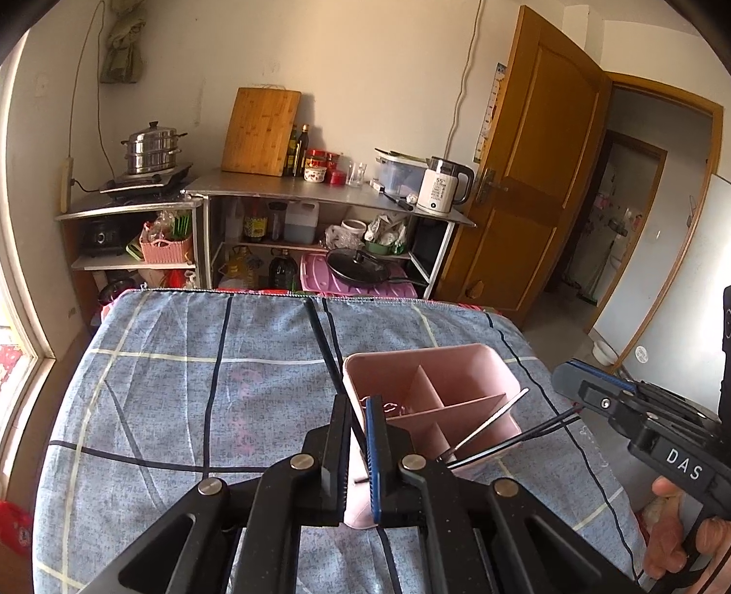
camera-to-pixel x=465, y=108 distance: 1.365 m
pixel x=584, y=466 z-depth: 0.297 m
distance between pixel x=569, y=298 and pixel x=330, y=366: 3.603 m
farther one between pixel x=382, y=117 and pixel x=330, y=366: Pixel x=382, y=117
